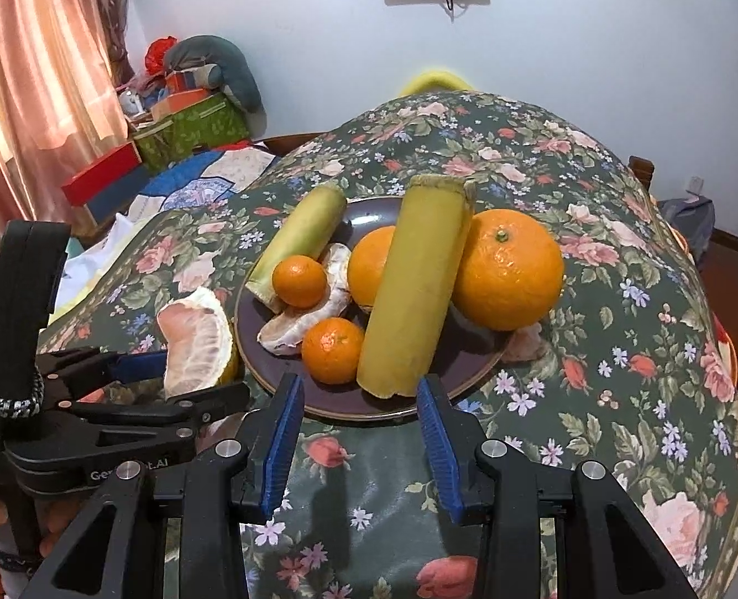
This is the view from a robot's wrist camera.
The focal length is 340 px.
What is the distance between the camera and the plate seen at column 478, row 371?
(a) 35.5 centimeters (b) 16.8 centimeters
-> b
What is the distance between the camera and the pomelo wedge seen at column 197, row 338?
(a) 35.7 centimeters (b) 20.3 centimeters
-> b
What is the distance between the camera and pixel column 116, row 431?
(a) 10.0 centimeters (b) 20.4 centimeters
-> a
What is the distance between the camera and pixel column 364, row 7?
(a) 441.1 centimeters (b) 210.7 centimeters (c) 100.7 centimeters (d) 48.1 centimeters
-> c
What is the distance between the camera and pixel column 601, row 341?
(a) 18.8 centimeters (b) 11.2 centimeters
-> a
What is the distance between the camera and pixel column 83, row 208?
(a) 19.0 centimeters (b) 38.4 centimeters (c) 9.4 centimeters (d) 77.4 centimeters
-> d
